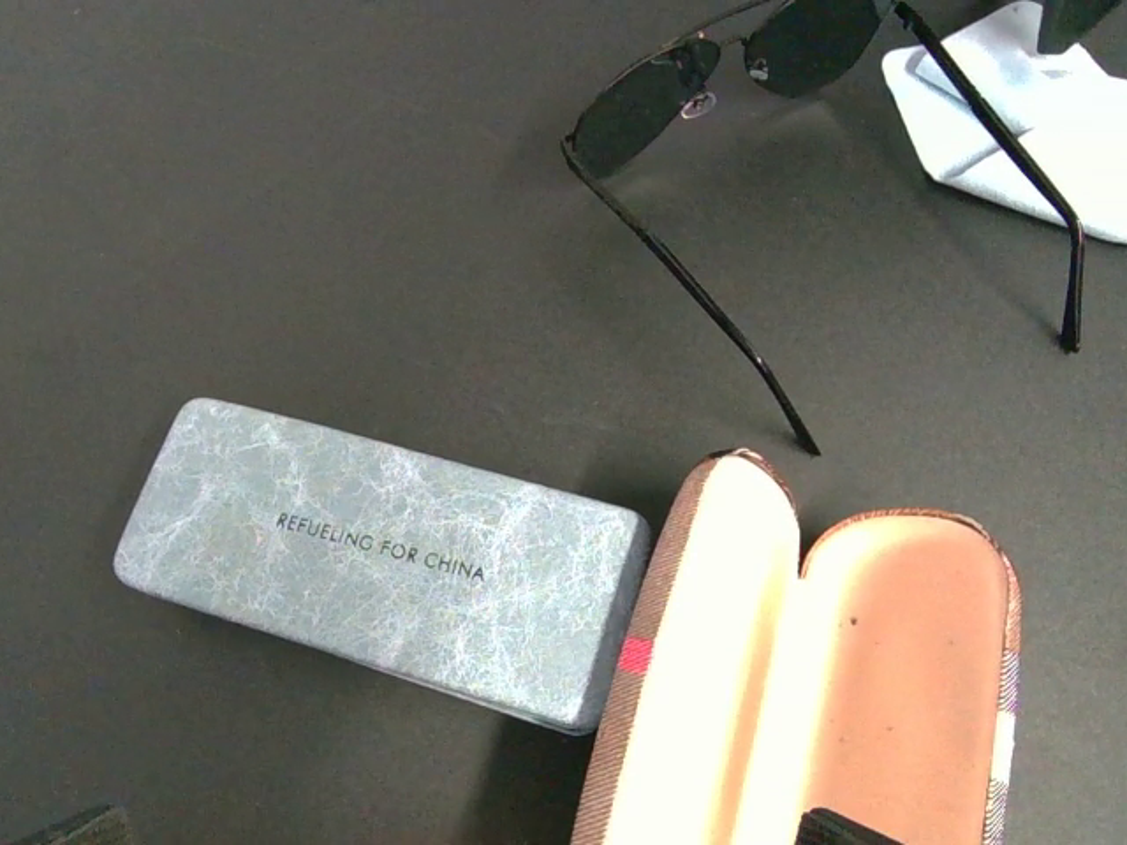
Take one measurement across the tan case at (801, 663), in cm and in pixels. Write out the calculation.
True size ≈ 9.8 cm
Opposite edges: (626, 643), (1014, 689)
Apparent size = √((1014 - 626)² + (689 - 643)²) = 391 px
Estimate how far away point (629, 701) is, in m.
0.200
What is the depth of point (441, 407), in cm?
28.4
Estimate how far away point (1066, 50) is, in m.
0.314
